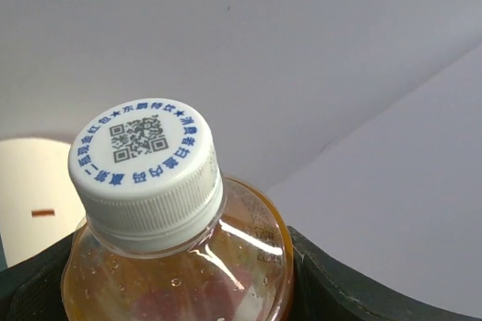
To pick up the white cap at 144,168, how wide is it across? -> approx. 0.029 m
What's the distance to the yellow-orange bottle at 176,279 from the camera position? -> approx. 0.094 m
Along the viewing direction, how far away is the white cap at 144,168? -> approx. 0.082 m
